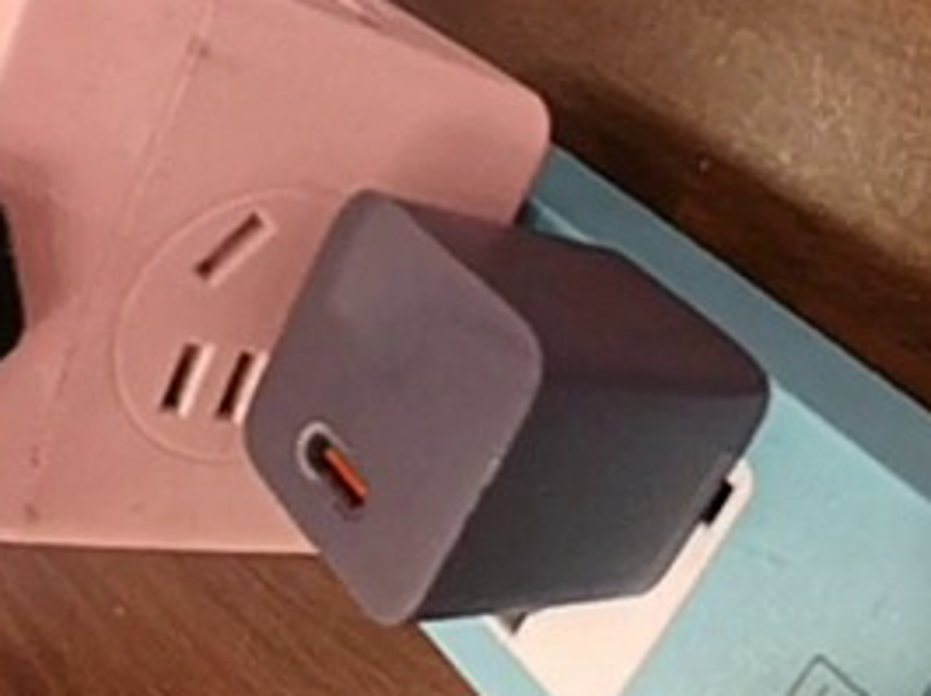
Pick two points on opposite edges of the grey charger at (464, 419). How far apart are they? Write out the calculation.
True size: about 4.0 cm
Edges: (285, 329), (692, 533)
Apparent size = sqrt((692 - 285)^2 + (533 - 329)^2) = 455 px
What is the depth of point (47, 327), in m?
0.096
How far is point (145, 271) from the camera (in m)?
0.100
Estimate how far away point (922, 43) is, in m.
0.139
